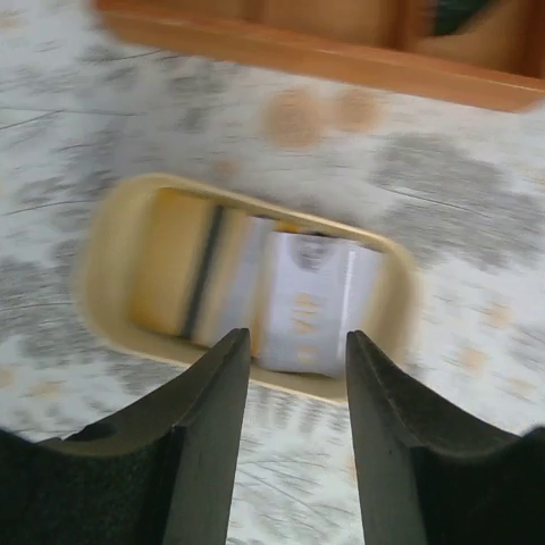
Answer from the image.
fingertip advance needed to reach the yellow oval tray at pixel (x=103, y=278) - 9.7 centimetres
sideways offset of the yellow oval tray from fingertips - Left by 11.4 centimetres
